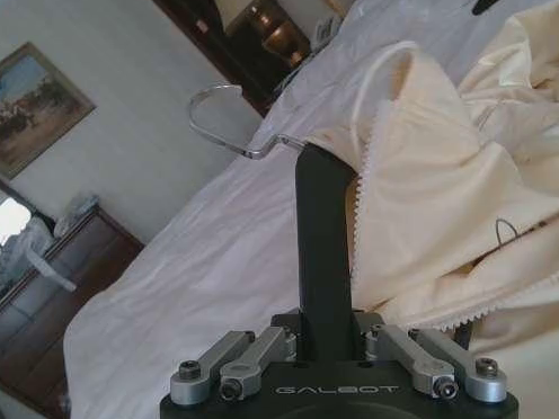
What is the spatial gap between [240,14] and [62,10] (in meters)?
1.713

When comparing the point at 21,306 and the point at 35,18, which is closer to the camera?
the point at 21,306

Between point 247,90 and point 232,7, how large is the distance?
1.363m

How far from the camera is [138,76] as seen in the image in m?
3.602

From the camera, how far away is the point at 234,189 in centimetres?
117.5

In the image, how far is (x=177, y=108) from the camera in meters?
3.715

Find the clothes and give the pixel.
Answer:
[478,228]

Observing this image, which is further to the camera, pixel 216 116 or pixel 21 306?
pixel 216 116

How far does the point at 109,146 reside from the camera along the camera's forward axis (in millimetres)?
3463

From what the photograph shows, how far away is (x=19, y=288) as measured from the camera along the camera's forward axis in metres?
2.709

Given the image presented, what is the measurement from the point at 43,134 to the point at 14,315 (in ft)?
4.322

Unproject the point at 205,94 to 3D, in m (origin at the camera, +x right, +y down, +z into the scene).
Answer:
(-0.610, -0.961, 3.749)

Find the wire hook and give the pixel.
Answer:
[260,153]

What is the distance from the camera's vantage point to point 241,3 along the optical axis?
247.6 centimetres

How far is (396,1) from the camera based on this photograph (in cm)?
113.4

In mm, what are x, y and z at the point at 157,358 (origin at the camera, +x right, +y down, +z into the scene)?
(-169, 208, 618)

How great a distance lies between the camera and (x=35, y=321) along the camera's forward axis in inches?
107.37

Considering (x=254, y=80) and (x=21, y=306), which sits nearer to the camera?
(x=21, y=306)

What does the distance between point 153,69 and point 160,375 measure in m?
3.476
